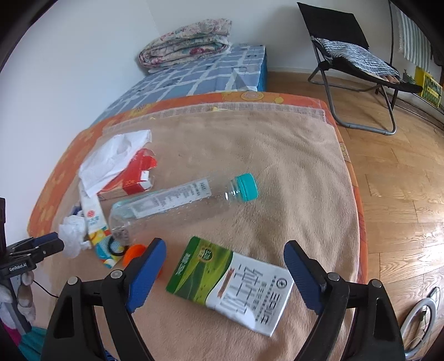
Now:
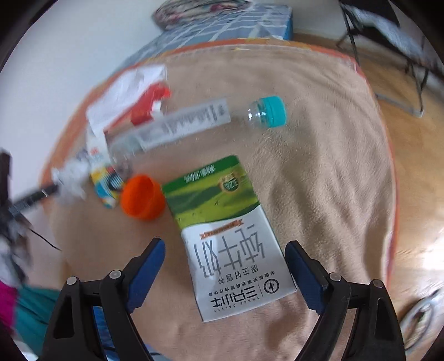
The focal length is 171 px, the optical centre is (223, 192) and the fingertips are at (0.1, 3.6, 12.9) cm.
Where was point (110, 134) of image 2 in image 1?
[103, 197]
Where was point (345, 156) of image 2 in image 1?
[311, 214]
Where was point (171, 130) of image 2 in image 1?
[161, 203]
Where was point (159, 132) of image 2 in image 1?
[150, 204]
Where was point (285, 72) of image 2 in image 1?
[259, 136]
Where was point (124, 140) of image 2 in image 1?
[119, 209]
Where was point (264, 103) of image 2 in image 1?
[238, 182]
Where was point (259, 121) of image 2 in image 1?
[235, 197]
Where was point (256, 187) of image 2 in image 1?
[236, 252]
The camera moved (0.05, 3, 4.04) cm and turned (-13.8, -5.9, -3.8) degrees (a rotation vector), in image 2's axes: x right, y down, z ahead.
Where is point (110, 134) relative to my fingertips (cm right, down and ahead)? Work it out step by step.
Match in image 1: (103, 197)
Lens distortion: too large to triangulate
Depth by eye ≈ 23.4 cm
Right of the camera ≈ -19.5 cm
Down from the camera ≈ -10.0 cm
Offset = (right, down, depth) - fingertips = (-19.5, -10.0, 23.4) - (0.1, 3.6, 12.9) = (-19.6, -13.6, 10.5) cm
Is that point where the fingertips would close? no
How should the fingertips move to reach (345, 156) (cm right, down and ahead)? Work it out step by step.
Match in image 1: (311, 214)
Lens distortion: too large to triangulate
Depth by eye ≈ 14.8 cm
Right of the camera ≈ 13.3 cm
Down from the camera ≈ -4.0 cm
Offset = (right, down, depth) - fingertips = (13.3, -4.0, 14.8) - (0.1, 3.6, 12.9) = (13.2, -7.6, 1.9) cm
Is that point where the fingertips would close? no
